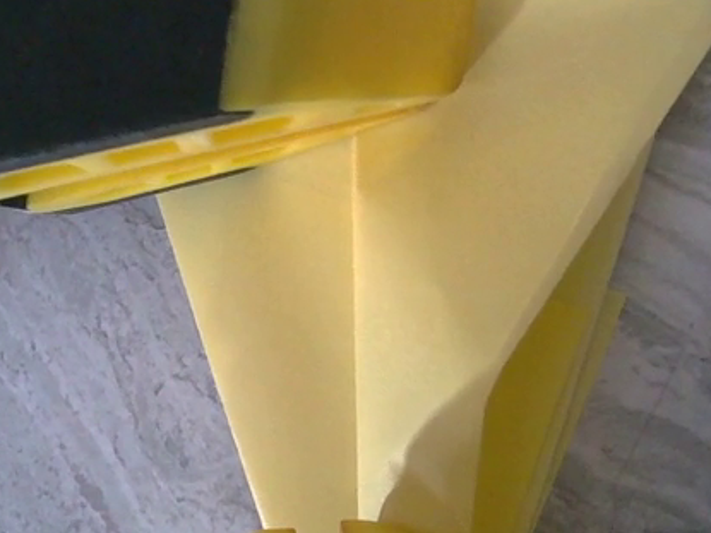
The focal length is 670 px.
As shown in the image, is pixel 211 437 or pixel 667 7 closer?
pixel 667 7

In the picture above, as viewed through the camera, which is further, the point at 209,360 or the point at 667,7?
the point at 209,360

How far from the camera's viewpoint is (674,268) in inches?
3.31

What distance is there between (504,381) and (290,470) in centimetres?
3.9

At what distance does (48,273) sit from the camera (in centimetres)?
15.3

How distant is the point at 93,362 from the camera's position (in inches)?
5.59

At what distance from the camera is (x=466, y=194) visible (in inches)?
3.42

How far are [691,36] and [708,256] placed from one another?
0.025 m

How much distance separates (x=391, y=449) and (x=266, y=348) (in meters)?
0.028

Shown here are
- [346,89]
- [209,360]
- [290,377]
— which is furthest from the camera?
[209,360]

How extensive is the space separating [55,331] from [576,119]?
123mm

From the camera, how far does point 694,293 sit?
0.083m

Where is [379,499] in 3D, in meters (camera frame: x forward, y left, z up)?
(0.086, -0.003, -0.031)

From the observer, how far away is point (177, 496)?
0.414ft

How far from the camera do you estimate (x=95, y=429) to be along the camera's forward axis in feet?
0.460

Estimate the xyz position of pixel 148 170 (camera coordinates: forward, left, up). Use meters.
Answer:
(0.081, 0.025, 0.012)

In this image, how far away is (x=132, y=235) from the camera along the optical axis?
0.451 feet

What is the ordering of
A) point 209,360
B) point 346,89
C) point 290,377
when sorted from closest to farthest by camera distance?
point 346,89 → point 290,377 → point 209,360

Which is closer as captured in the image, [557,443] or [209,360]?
[557,443]

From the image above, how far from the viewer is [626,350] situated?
0.086 metres

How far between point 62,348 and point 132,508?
4.1cm

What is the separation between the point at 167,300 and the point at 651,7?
0.095 m

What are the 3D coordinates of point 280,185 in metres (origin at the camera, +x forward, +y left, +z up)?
(0.104, 0.012, 0.012)
